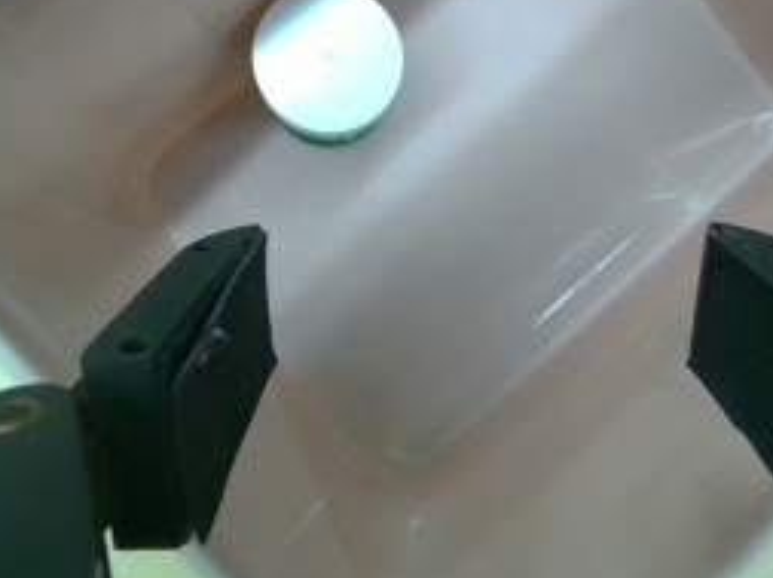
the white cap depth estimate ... 0.177 m.
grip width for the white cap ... 0.041 m.
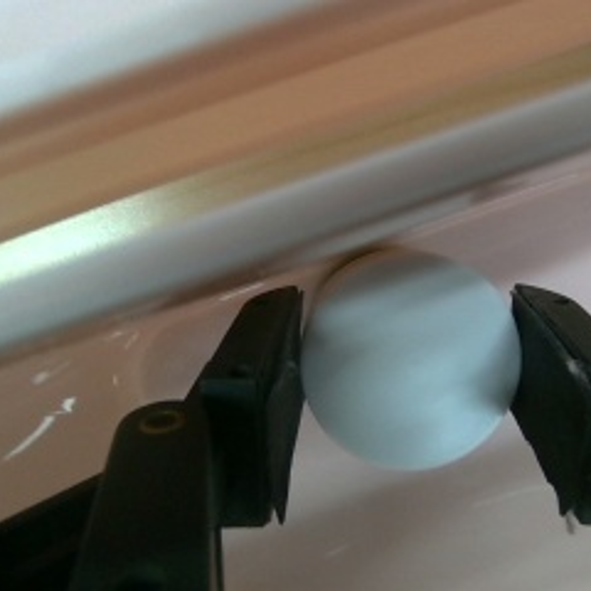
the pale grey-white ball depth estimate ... 0.091 m.
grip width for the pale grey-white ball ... 0.038 m.
